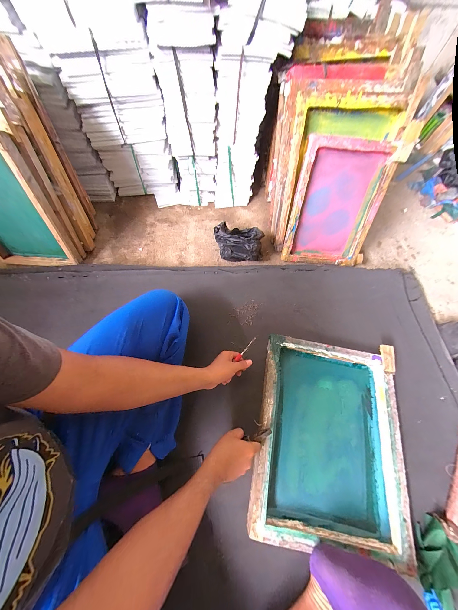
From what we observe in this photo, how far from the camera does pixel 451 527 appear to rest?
43.9cm

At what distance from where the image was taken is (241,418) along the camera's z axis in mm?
553

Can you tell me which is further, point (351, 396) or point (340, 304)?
point (340, 304)

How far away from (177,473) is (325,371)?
478mm

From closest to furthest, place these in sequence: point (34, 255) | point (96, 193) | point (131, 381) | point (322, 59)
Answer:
1. point (131, 381)
2. point (322, 59)
3. point (34, 255)
4. point (96, 193)

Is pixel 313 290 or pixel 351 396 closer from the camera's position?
pixel 351 396

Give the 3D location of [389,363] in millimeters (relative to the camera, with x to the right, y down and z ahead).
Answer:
(466, 170, 561)

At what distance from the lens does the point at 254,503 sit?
1.456ft

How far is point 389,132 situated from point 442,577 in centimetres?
110.1

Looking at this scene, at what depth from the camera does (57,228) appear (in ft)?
2.049

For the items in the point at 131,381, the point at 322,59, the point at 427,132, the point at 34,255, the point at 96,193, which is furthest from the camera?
the point at 427,132

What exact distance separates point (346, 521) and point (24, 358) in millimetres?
728

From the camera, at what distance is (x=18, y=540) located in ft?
0.764

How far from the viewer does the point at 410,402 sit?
56.9 centimetres

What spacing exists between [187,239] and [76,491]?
0.778 meters

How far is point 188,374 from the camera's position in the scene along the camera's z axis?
450 mm

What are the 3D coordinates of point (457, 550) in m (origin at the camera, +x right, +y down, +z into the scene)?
(0.504, 0.542, 0.427)

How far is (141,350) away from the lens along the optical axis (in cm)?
46.0

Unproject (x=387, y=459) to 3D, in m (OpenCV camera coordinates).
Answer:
(0.399, 0.390, 0.488)

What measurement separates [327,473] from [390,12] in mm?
1299

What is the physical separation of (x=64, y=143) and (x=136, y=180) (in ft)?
0.777

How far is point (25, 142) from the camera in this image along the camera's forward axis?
1.656ft
